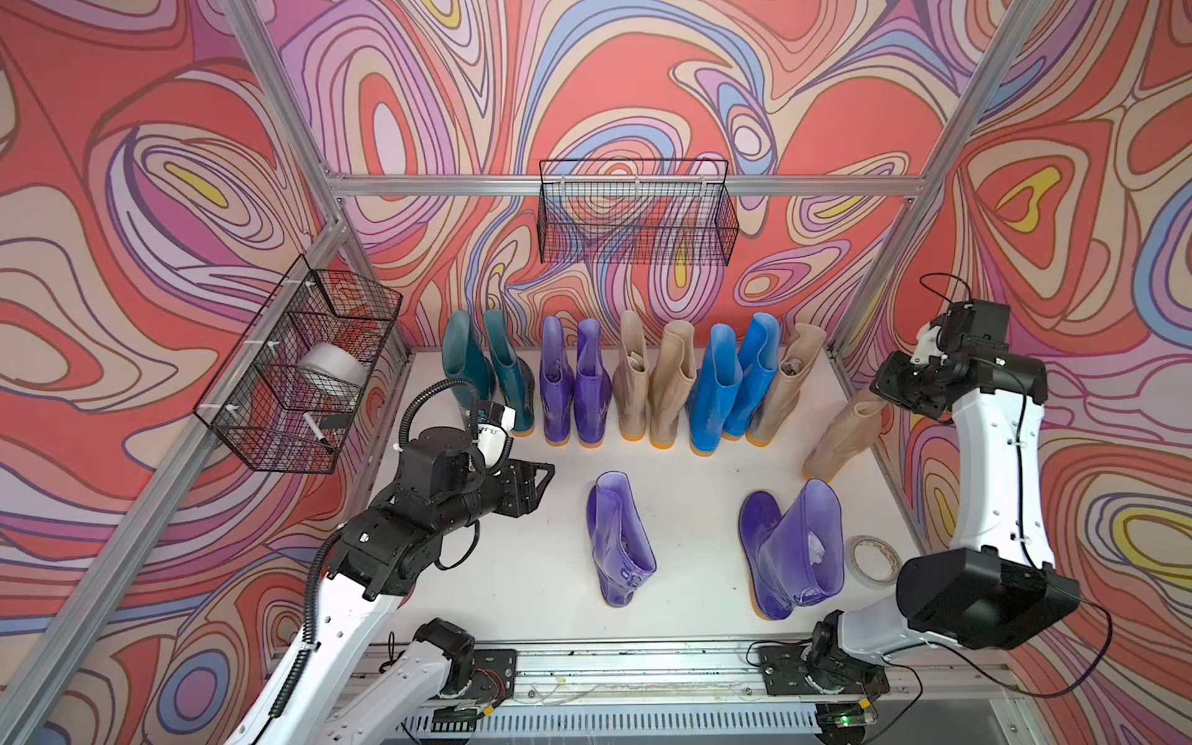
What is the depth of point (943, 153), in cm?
85.8
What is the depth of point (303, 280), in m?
0.80
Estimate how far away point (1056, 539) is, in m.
0.67
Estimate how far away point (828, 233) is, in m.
1.02
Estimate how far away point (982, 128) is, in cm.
79.7
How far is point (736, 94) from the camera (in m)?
0.82
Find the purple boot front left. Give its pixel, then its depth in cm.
(627, 557), 60.6 cm
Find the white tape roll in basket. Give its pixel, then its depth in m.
(327, 359), 0.756 m
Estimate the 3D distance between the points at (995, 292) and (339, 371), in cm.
110.2
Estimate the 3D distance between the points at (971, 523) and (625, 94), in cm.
82.9
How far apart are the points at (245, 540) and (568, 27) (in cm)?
97.5
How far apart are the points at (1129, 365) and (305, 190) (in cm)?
130.7
